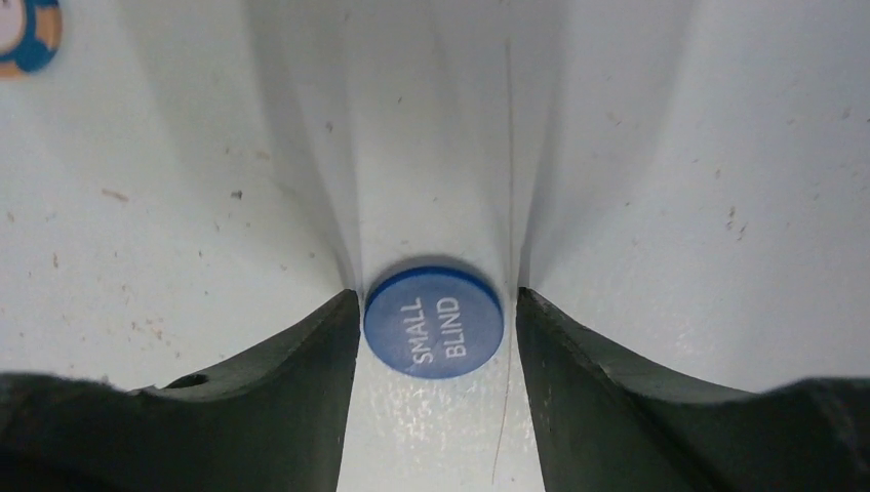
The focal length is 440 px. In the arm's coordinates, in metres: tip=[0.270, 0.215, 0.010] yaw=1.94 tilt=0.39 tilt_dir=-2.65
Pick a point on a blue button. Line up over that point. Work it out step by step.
Blue button: at (433, 323)
Going straight down, the gripper lands at: (437, 298)
Error right in the picture ≈ -0.001 m
Error up in the picture ≈ -0.009 m
Picture right, in the arm's axes = (cos(yaw), sin(yaw)) = (cos(1.94), sin(1.94)) = (-0.361, 0.933)
Picture up, in the arm's axes = (-sin(yaw), cos(yaw)) = (-0.933, -0.361)
Move = error right · picture right + error up · picture up = -0.001 · (-0.361, 0.933) + (-0.009) · (-0.933, -0.361) = (0.009, 0.002) m
New position = tip + move = (0.270, 0.215) + (0.009, 0.002) = (0.279, 0.217) m
Distance to move = √(0.009² + 0.002²) = 0.009 m
Lined up before moving (within 0.02 m)? 0.009 < 0.02, so yes
